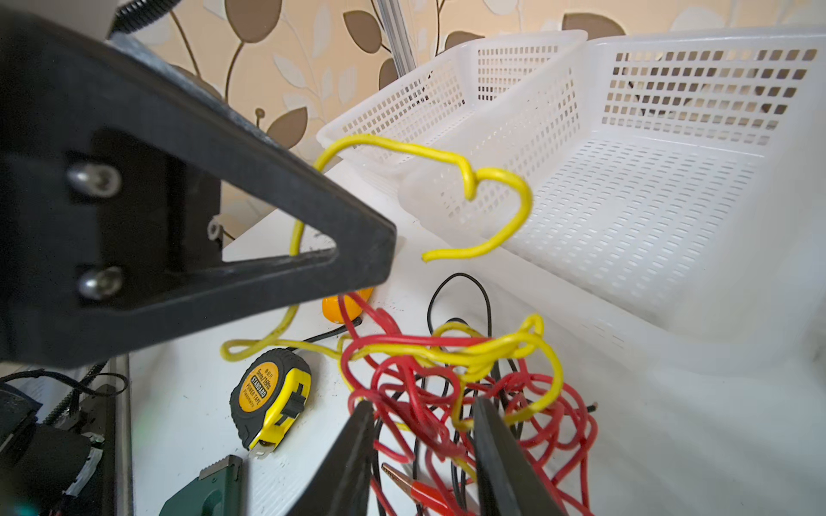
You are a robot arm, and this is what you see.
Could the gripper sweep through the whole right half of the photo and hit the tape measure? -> no
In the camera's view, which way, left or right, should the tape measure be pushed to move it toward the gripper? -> right
